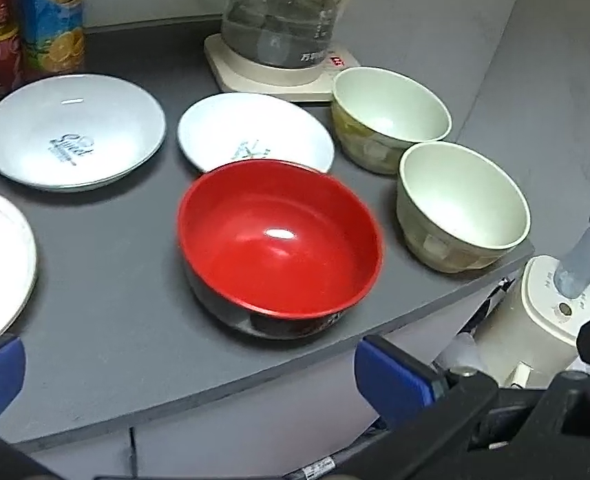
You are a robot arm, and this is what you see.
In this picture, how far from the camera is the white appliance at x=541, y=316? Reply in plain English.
Close to 33.9 inches.
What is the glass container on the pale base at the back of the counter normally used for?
It is normally used for heating water.
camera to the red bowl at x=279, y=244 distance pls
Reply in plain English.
Its depth is about 18.3 inches.
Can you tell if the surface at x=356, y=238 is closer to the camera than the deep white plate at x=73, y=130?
Yes.
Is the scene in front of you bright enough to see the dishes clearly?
Yes, it's well lit
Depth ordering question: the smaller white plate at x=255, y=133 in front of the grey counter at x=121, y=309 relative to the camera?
No.
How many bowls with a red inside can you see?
One
